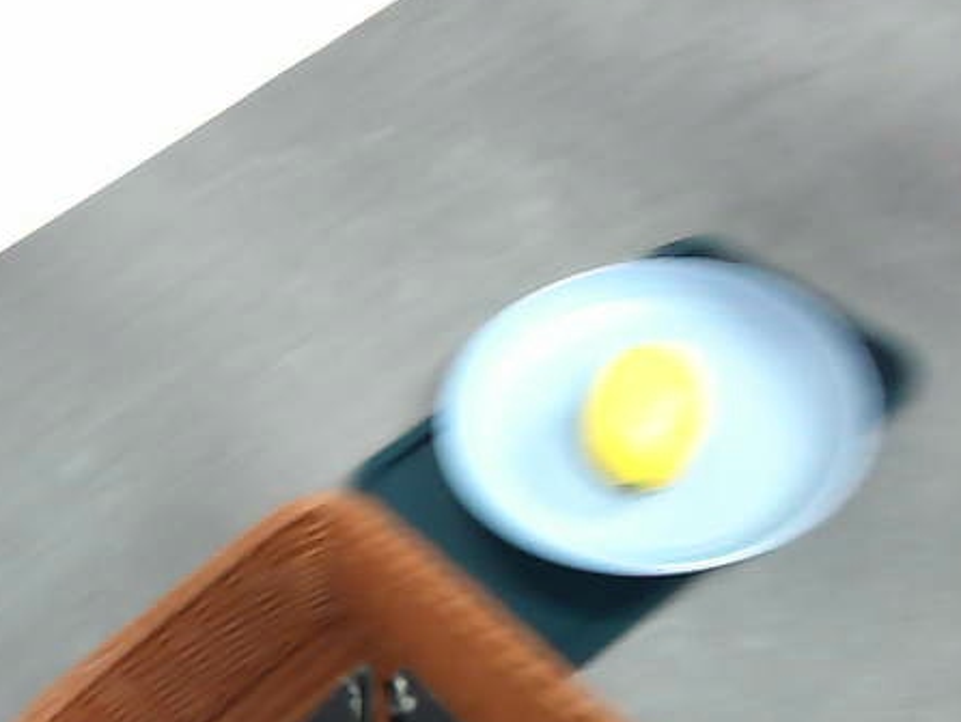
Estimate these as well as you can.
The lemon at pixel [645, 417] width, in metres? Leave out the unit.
0.061
